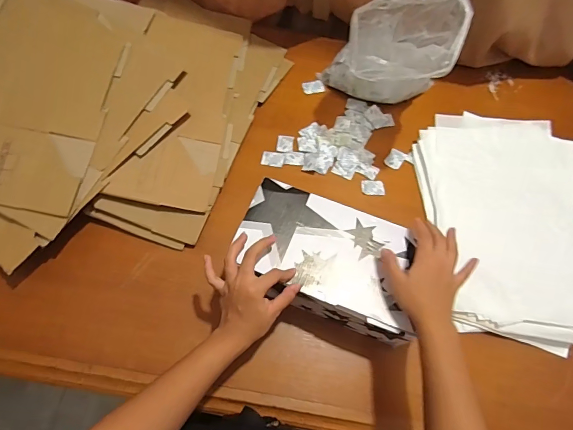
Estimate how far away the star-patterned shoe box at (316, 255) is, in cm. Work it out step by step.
Edges: (267, 178), (411, 339)
Actual size ≈ 32.3 cm
Size in pixels = √((411 - 267)² + (339 - 178)²) = 216 px
Focal length ≈ 380 px
Distance = focal length × actual size / size in pixels = 380 × 32.3 / 216 = 56.8 cm
